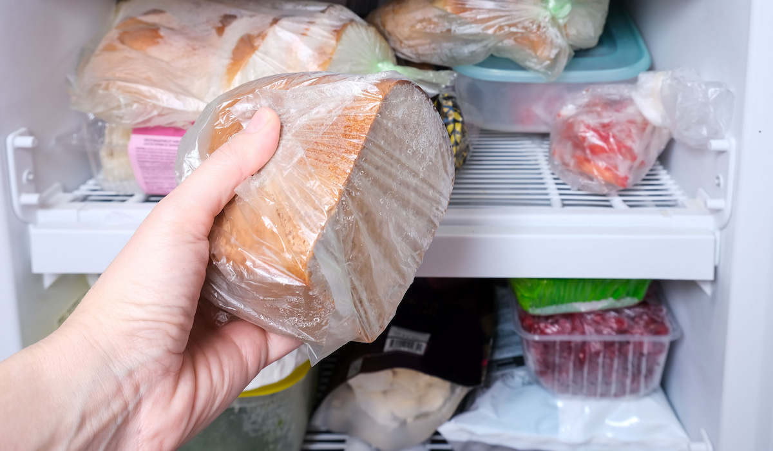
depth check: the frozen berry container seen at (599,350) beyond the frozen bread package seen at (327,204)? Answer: Yep.
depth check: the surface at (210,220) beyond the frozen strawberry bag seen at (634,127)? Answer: Nope.
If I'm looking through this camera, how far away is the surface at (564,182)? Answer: 63.9 cm.
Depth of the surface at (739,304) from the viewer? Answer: 53.8 cm.
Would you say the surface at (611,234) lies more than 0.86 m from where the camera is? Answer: Nope.
